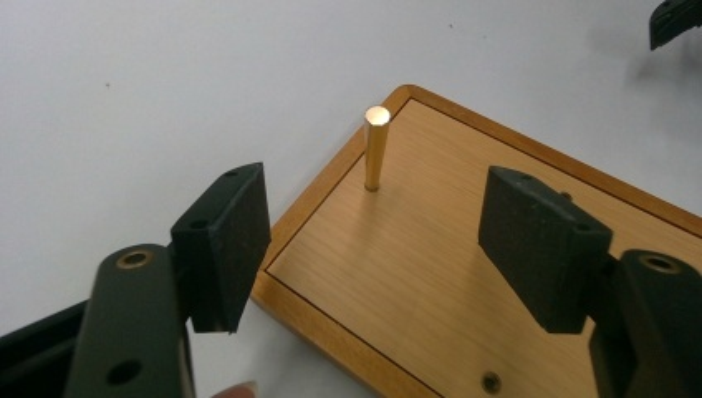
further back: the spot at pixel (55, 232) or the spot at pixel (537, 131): the spot at pixel (537, 131)
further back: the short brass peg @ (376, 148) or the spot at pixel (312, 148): the spot at pixel (312, 148)
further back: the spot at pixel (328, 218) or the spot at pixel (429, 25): the spot at pixel (429, 25)
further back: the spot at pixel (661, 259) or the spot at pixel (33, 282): the spot at pixel (33, 282)
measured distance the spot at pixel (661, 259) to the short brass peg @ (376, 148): 8cm
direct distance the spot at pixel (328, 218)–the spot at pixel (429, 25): 17cm
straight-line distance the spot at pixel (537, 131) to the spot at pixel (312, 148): 12cm
